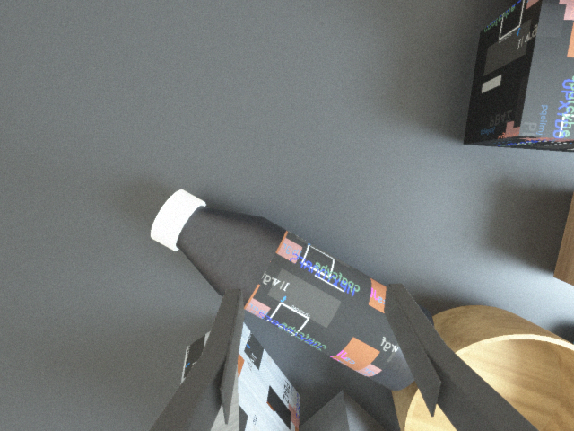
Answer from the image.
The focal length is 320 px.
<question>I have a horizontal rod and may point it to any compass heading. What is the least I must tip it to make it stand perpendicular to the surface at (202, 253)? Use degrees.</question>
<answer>approximately 67°</answer>
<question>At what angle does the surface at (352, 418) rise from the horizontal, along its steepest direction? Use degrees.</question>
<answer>approximately 90°</answer>
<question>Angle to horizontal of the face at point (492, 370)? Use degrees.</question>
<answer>approximately 0°</answer>
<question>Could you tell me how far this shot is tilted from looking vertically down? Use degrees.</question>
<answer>approximately 9°</answer>
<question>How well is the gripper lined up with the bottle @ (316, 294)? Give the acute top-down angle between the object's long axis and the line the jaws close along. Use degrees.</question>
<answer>approximately 31°</answer>
